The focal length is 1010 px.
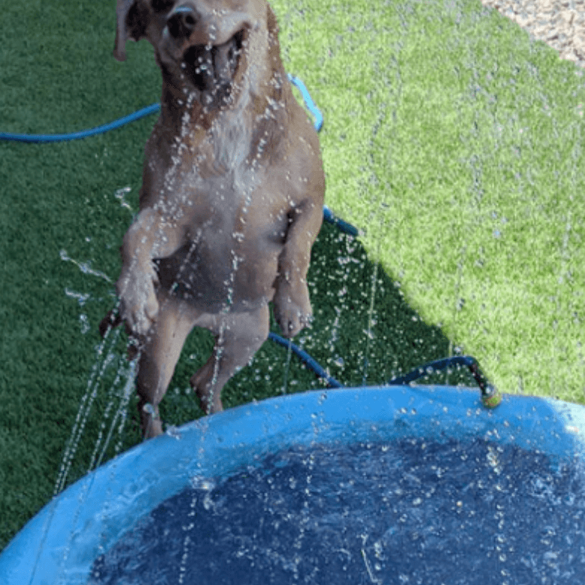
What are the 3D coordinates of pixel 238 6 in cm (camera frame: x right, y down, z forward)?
(-10, -51, 181)

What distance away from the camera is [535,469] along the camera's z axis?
2.55 m

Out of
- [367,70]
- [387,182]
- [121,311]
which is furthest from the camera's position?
[367,70]

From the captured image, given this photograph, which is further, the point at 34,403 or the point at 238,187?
the point at 34,403

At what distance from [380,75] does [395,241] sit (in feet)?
4.98

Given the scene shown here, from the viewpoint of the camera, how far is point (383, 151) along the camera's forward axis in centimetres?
475

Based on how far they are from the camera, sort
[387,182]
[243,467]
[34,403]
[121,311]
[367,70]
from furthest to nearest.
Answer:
[367,70] → [387,182] → [34,403] → [243,467] → [121,311]

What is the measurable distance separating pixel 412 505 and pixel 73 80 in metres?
3.64

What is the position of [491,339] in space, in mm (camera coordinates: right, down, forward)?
(716, 169, 3639)

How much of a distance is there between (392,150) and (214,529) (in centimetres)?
279

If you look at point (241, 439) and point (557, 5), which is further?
point (557, 5)

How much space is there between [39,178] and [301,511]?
260 cm

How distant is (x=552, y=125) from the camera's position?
492 centimetres

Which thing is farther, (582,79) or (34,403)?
(582,79)

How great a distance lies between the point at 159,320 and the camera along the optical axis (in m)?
2.29

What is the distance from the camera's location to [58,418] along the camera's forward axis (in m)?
3.17

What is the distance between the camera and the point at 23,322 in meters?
3.61

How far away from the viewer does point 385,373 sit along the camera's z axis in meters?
3.46

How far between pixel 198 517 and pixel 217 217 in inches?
29.8

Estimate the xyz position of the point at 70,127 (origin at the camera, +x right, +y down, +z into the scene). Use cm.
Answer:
(-108, -80, 493)

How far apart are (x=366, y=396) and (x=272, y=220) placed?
2.47 ft

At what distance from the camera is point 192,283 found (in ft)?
7.21

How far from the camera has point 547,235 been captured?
167 inches
